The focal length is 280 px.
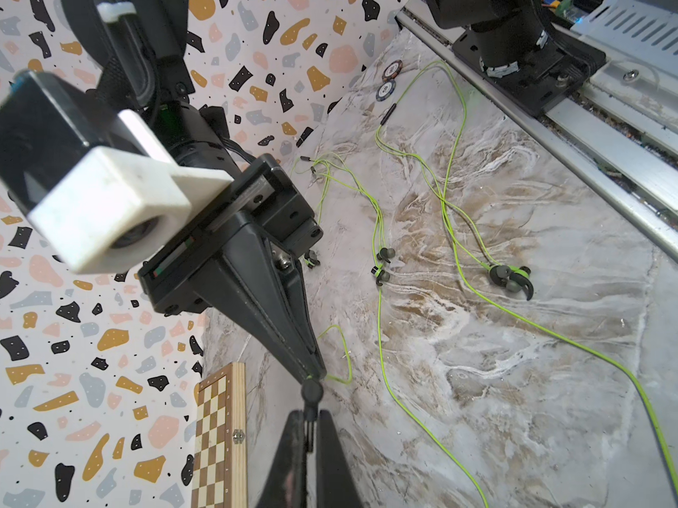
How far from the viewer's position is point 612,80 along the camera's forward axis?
1.029ft

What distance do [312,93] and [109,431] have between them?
30.20 inches

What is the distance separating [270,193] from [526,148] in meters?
0.316

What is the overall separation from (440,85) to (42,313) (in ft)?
2.609

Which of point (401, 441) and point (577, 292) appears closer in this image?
point (577, 292)

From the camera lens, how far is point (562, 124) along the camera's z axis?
32.8 centimetres

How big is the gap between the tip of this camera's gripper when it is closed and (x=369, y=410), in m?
0.283

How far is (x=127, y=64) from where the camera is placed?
149 millimetres

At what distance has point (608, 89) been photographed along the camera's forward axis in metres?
0.311

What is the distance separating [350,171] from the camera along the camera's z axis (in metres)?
0.526

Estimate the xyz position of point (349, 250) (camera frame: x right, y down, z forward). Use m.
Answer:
(0.014, -0.003, 0.461)

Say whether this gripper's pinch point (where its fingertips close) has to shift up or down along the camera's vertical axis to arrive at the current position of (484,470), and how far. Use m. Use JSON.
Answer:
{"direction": "down", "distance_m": 0.126}

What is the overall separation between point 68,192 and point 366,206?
16.53 inches

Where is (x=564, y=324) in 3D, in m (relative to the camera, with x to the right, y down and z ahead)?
(0.193, 0.058, 0.264)

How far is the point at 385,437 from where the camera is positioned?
0.321 meters

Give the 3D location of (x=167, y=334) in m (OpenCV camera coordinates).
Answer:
(-0.414, 0.182, 0.642)

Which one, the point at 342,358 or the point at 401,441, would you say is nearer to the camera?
the point at 401,441

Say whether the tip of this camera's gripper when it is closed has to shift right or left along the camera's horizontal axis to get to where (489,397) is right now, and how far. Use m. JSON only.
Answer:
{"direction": "right", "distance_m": 0.148}

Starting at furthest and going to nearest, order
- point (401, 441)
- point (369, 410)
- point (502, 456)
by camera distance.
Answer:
point (369, 410) → point (401, 441) → point (502, 456)

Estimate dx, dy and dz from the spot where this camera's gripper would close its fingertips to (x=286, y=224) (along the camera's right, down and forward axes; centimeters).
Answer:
(-2.5, -7.1, 8.6)

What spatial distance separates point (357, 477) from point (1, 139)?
1.270 feet

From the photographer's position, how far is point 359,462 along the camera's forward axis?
0.328 meters

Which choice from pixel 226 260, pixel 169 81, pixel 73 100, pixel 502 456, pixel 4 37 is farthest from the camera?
pixel 4 37

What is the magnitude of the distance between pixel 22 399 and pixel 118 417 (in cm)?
14.5

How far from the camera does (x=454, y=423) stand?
0.286 m

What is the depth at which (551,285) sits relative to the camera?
28.0 cm

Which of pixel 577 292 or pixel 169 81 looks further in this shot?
pixel 577 292
